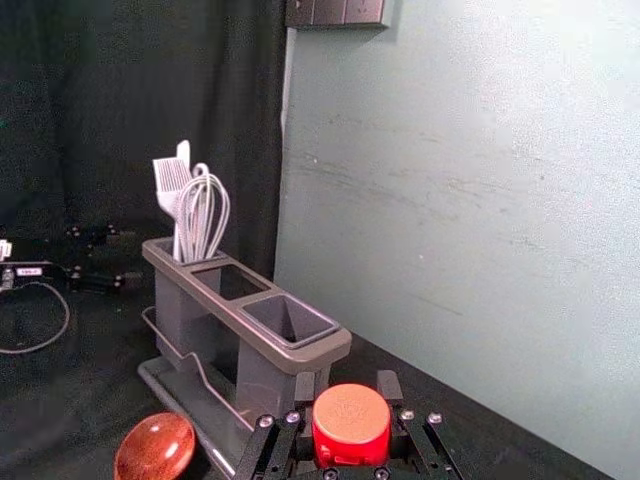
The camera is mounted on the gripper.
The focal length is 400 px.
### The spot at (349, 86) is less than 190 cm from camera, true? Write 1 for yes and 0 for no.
1

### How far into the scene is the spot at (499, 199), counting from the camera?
70.6 cm

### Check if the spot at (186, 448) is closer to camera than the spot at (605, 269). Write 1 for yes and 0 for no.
1

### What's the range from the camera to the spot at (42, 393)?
39.5 cm

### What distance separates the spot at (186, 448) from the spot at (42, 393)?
17.8 cm

